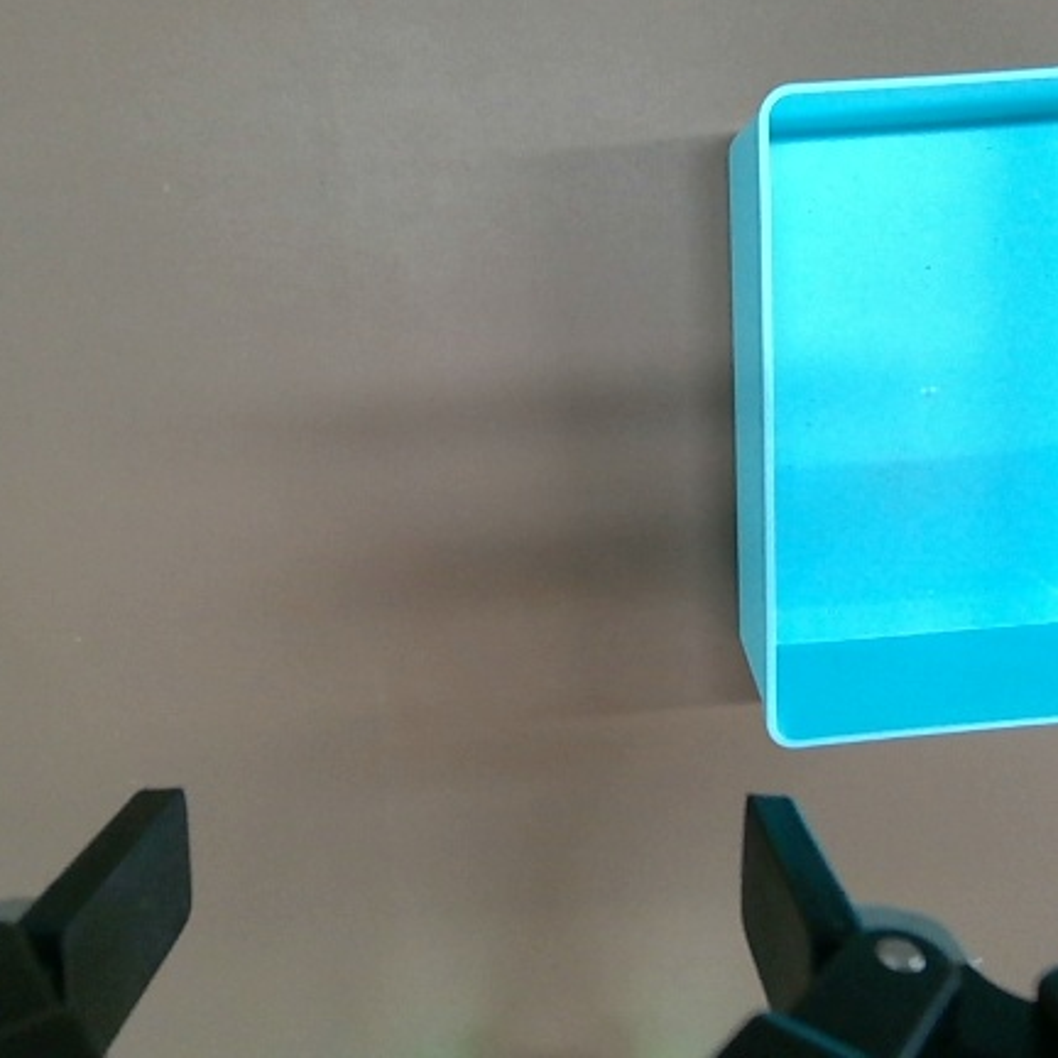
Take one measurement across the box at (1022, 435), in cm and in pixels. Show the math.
Actual span ≈ 31.5 cm
Edges: (1014, 73), (1030, 724)
Apparent span = √((1030 − 1014)² + (724 − 73)²) = 651 px
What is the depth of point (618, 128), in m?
0.503
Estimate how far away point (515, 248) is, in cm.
51.7
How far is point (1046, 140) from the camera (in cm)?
50.6
